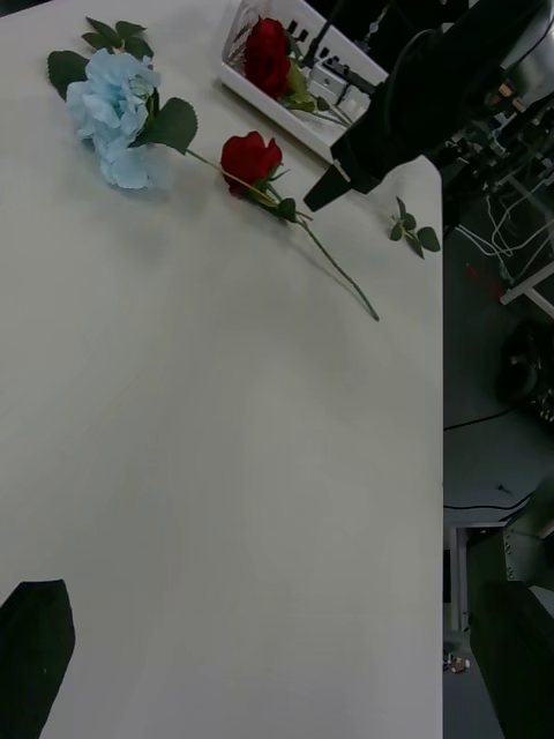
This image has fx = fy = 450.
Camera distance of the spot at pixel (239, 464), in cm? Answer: 41.2cm.
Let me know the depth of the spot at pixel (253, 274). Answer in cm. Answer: 55.1cm.
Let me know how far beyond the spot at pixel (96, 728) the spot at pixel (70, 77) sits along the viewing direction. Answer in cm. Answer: 26.0cm.
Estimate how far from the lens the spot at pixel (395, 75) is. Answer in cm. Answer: 42.9cm.
